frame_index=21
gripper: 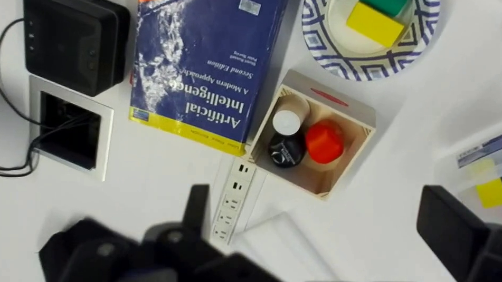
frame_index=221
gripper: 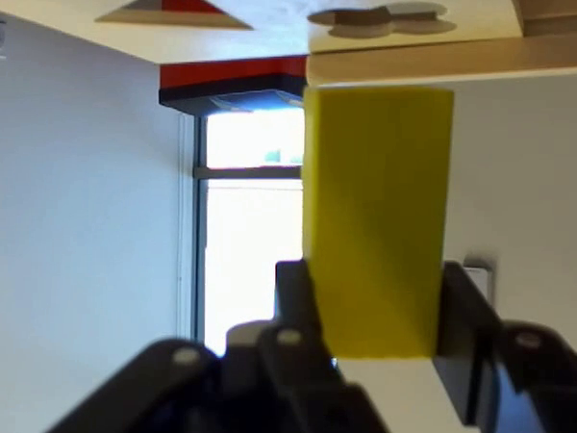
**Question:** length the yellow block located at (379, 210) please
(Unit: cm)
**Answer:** 6 cm.

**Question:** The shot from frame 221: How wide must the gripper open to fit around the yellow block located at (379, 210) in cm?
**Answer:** 3 cm.

